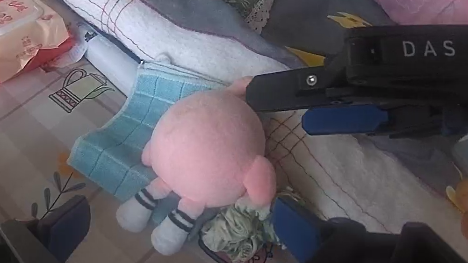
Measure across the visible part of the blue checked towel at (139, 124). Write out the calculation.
Actual span: about 13.1 cm
Opposite edges: (96, 184), (180, 70)
Span in pixels = sqrt((180 - 96)^2 + (184 - 70)^2) = 142 px
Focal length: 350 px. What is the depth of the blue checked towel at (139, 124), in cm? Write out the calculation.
Distance = focal length * actual span / span in pixels = 350 * 13.1 / 142 = 32.3 cm
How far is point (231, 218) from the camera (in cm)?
23.6
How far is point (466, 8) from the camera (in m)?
0.349
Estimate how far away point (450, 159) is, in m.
0.275
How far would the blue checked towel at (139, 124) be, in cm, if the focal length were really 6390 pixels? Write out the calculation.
Distance = focal length * actual span / span in pixels = 6390 * 13.1 / 142 = 589.5 cm
